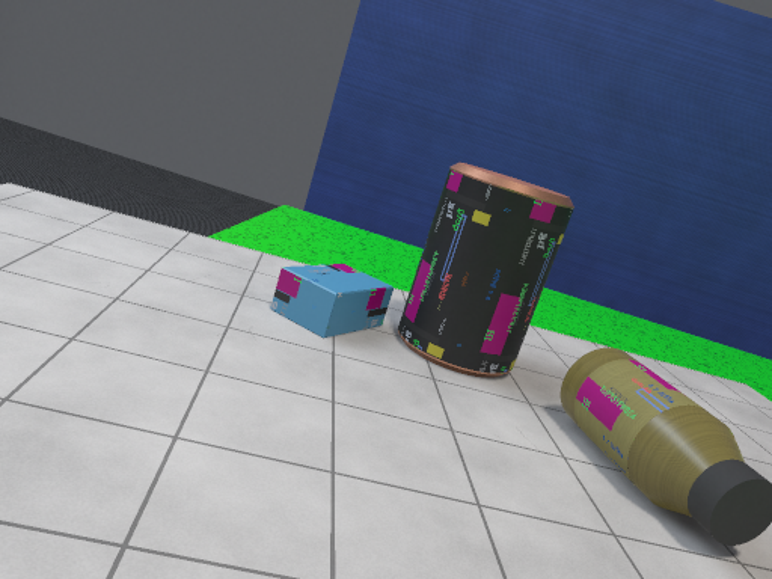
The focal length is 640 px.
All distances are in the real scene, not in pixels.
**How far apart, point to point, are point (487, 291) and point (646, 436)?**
0.11 metres.

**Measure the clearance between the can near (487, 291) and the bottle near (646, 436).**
0.04 metres.

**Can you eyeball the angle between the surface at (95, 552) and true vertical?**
90°.

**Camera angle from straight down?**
76°.

